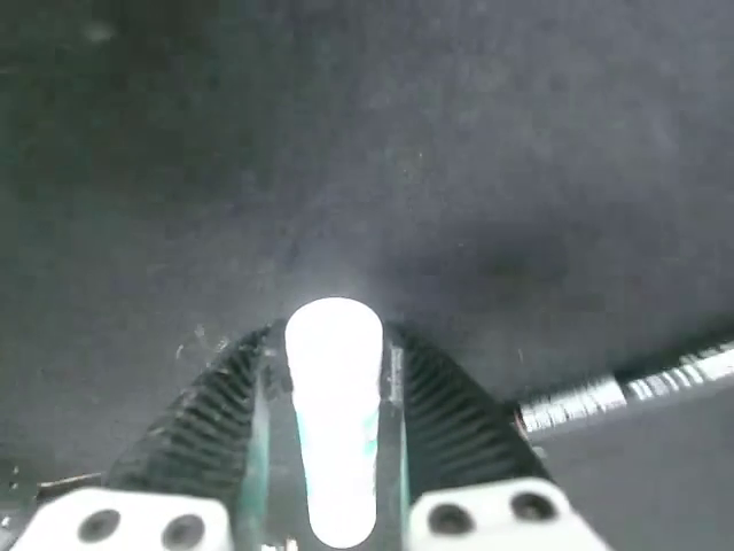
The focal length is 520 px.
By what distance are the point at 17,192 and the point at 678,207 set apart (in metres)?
0.16

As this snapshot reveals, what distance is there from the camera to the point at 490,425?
3.80 inches

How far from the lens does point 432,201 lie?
0.12m

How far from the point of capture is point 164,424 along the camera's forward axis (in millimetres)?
96

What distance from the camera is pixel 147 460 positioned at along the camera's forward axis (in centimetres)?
8.8

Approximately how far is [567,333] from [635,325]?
18 mm

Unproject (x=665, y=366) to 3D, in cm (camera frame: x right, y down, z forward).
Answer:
(8.3, 2.6, 14.9)

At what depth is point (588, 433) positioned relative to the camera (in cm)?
16.4

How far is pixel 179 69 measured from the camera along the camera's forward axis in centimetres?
11.2

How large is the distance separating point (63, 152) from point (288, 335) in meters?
0.07

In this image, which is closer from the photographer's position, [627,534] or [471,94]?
[471,94]

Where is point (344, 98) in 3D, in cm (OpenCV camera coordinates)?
(-0.7, -3.8, 11.2)

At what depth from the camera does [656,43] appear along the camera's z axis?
0.326 feet

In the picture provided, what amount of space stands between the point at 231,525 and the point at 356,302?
7.6cm

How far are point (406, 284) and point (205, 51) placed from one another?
7.3 cm

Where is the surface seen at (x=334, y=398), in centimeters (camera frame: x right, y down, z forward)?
(-1.0, 3.0, 12.6)

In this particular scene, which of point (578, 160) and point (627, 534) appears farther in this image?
point (627, 534)

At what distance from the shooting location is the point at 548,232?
0.13 meters

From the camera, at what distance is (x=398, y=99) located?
111mm

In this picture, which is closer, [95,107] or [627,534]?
[95,107]

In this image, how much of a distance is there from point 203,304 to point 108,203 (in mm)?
37
